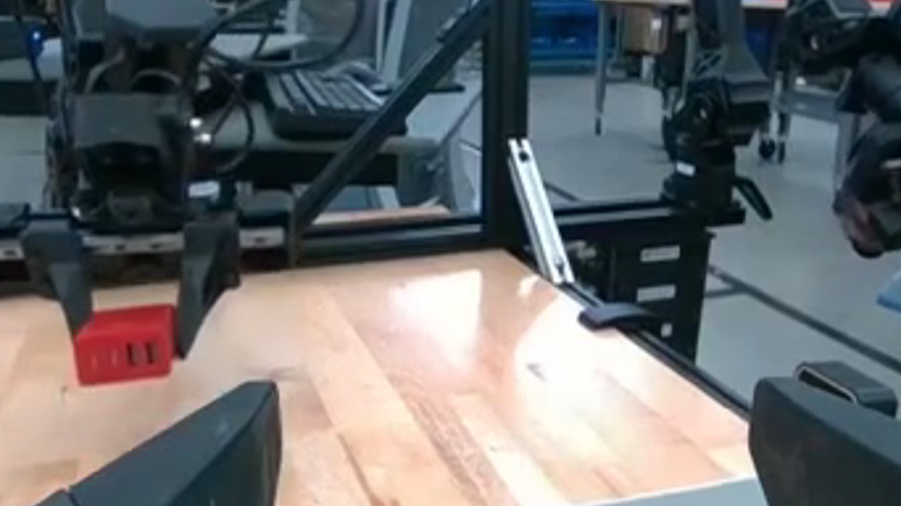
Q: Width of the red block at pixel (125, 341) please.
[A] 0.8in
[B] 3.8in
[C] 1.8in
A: C
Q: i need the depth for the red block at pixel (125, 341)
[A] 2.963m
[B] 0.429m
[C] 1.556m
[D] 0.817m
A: B
